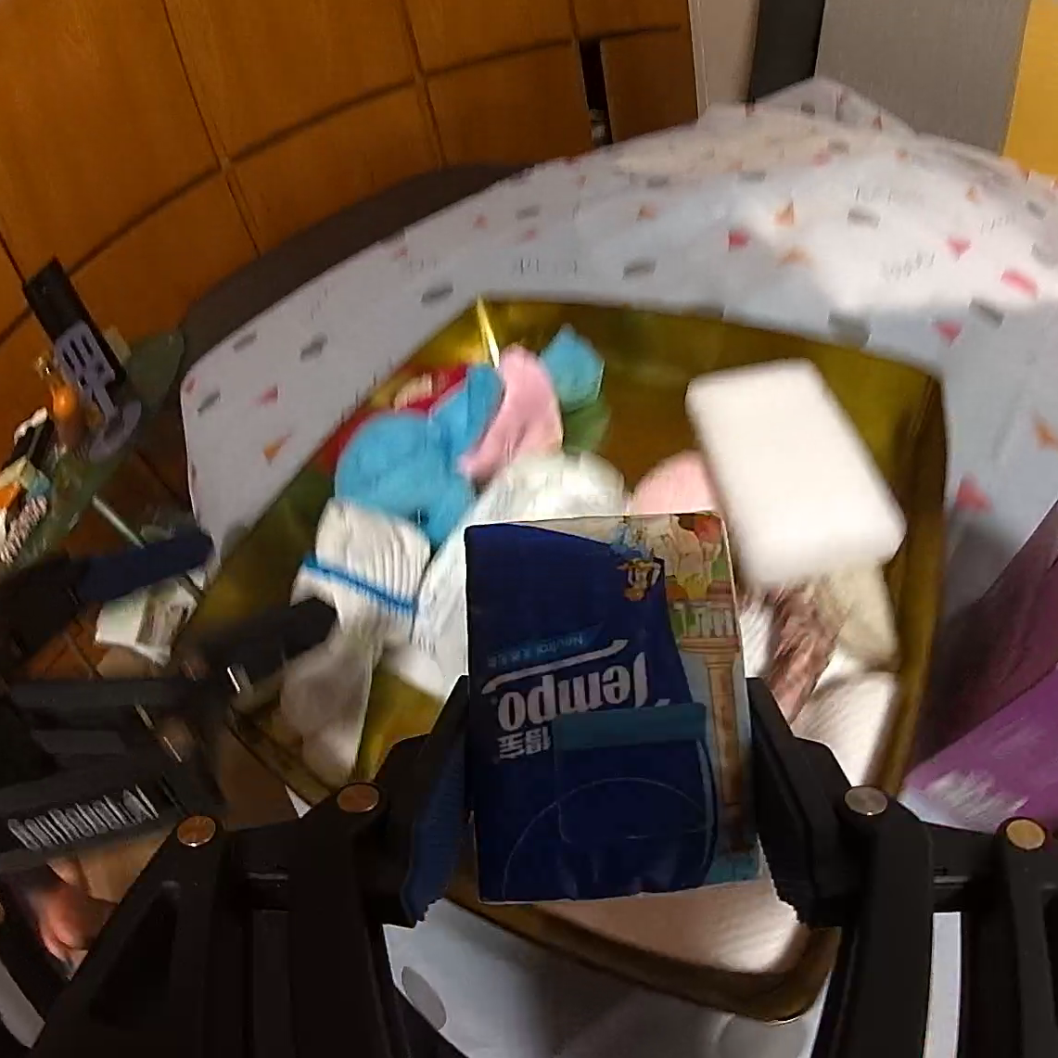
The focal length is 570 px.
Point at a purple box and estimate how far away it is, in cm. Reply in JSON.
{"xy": [1057, 748], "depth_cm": 10.5}
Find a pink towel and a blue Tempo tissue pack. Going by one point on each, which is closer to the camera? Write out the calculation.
Pink towel: pixel (527, 422), depth ≈ 26.7 cm
Blue Tempo tissue pack: pixel (609, 720), depth ≈ 9.5 cm
Comparison: 9.5 < 26.7
Closer: blue Tempo tissue pack
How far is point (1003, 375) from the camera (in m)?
0.308
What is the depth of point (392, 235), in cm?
59.4
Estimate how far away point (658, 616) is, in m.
0.104
